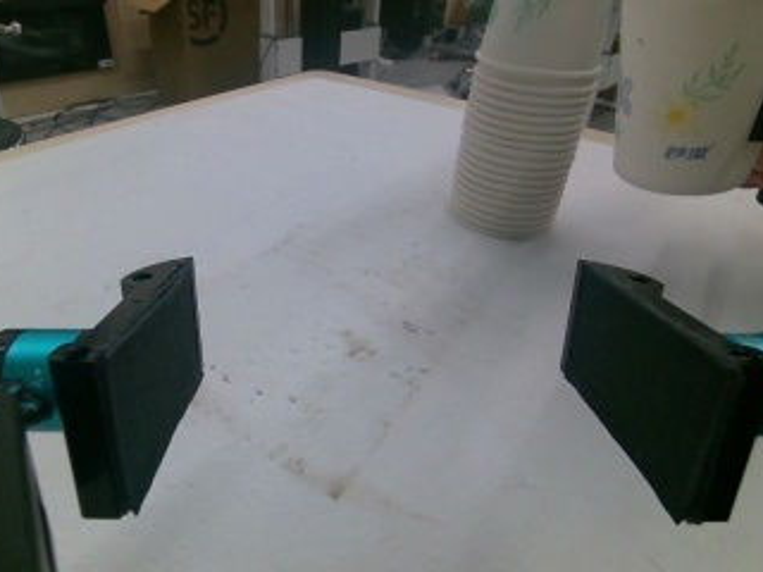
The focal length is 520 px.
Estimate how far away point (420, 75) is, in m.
3.347
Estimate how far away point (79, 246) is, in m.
0.300
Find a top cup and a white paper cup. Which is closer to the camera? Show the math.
Top cup: at (544, 34), depth: about 27.2 cm
White paper cup: at (706, 48), depth: about 18.2 cm
Compare the depths: 18.2 < 27.2
Closer: white paper cup
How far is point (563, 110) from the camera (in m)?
0.290
